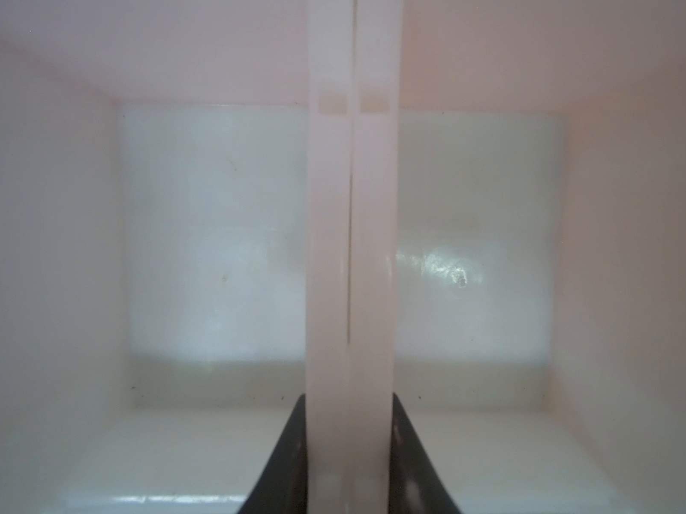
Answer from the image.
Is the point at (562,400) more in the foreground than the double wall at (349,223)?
No.
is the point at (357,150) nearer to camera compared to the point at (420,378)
Yes.
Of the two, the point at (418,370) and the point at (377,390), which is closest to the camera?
the point at (377,390)
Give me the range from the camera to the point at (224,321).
About 5.8 inches from the camera.
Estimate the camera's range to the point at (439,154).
Maybe 5.5 inches.
